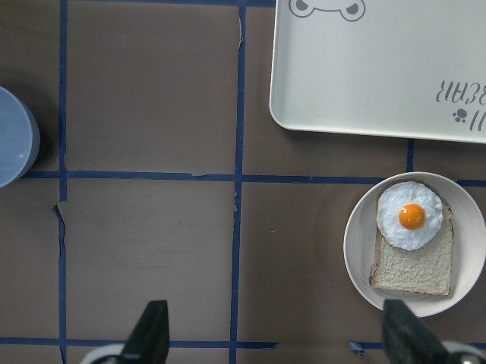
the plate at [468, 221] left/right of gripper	right
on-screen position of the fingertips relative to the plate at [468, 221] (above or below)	below
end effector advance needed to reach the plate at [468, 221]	13 in
